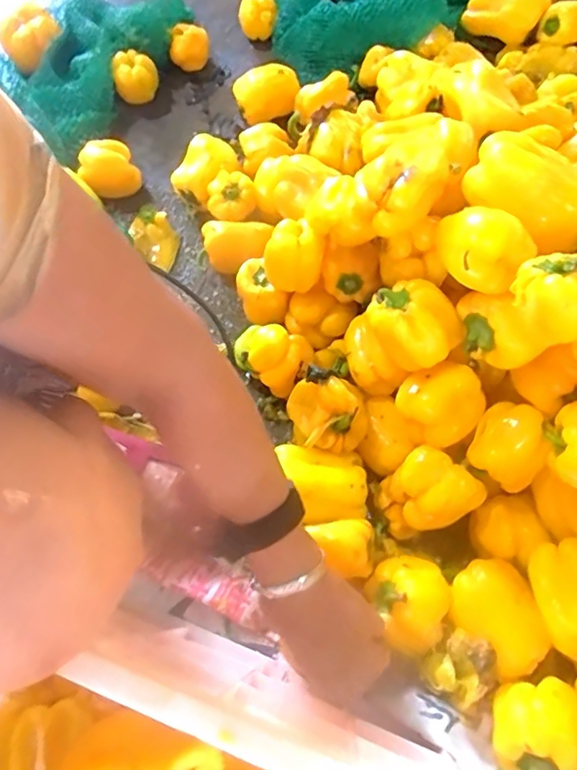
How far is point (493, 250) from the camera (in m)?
0.471
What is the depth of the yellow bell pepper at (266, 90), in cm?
80.6
